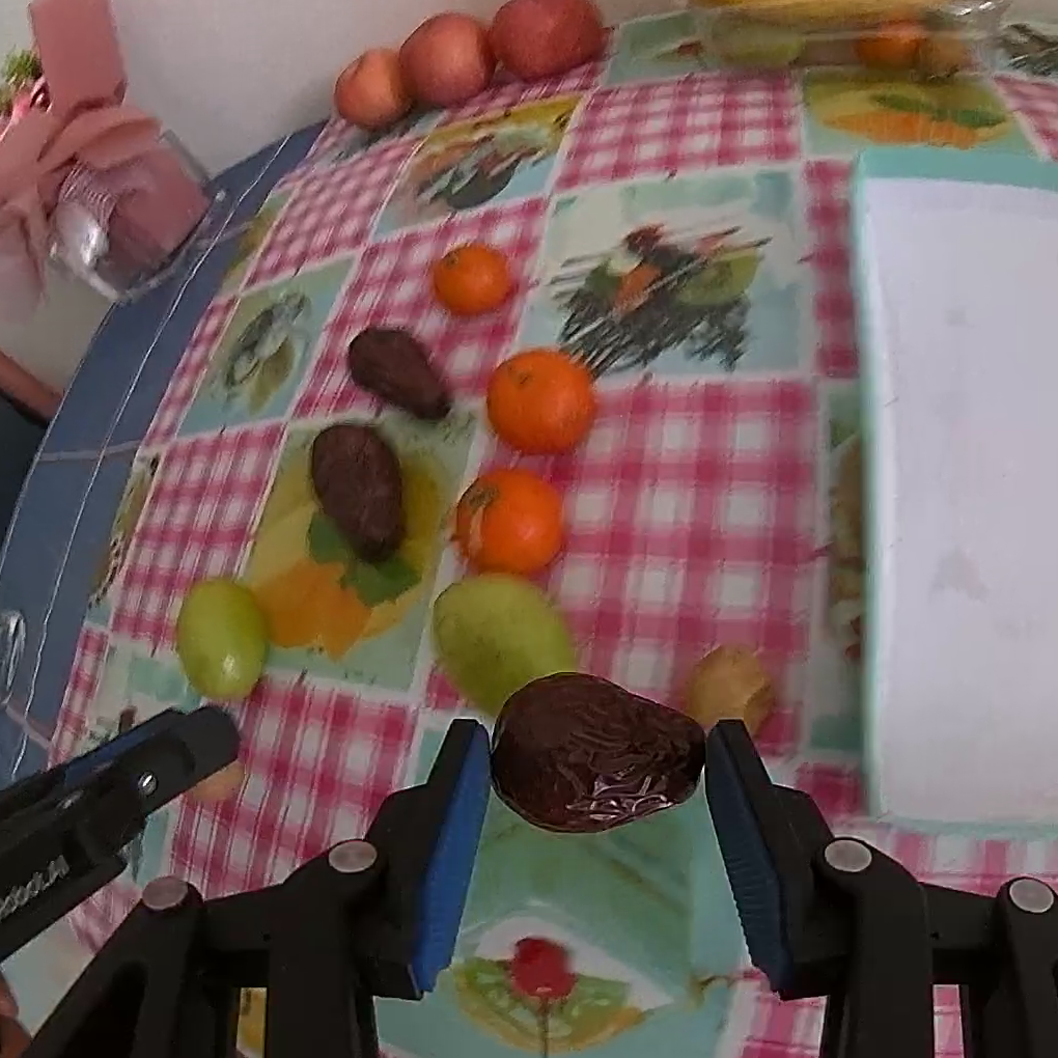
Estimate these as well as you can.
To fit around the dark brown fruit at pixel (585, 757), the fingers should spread 4.0 cm.
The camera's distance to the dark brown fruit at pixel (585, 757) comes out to 11.5 cm.
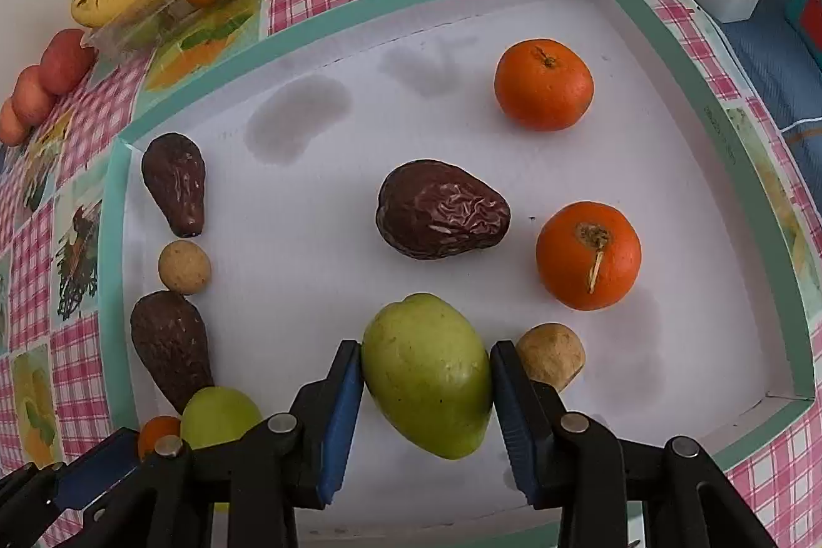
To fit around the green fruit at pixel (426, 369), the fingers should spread 3.7 cm.
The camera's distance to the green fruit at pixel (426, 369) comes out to 10.2 cm.
